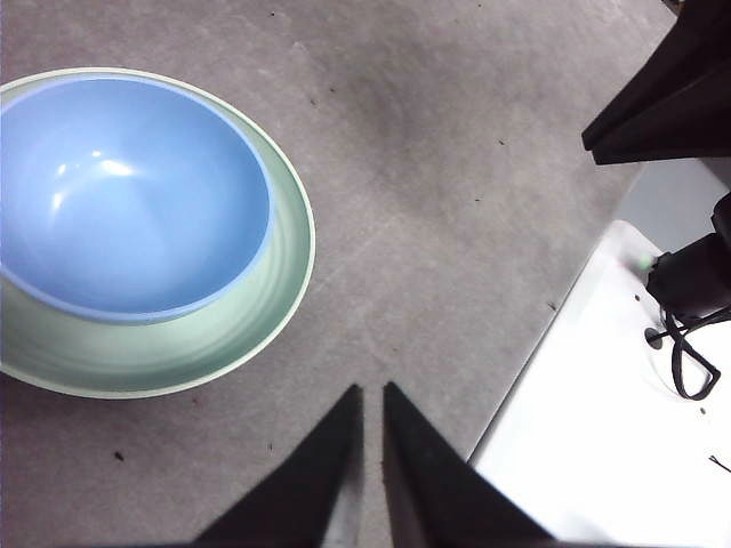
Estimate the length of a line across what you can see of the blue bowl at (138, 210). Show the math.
Physical size ~ 12.4 cm
Opposite edges: (136, 77), (136, 322)
Size in the image = 322 - 77 = 245 px
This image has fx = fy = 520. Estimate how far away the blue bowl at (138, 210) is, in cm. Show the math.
Depth = focal length * physical size / size in the image = 520 * 12.4 / 245 = 26.3 cm
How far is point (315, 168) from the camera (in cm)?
37.7
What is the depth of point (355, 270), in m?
0.36
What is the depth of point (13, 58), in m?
0.32
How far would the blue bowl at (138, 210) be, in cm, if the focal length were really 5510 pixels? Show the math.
Depth = focal length * physical size / size in the image = 5510 * 12.4 / 245 = 278.9 cm
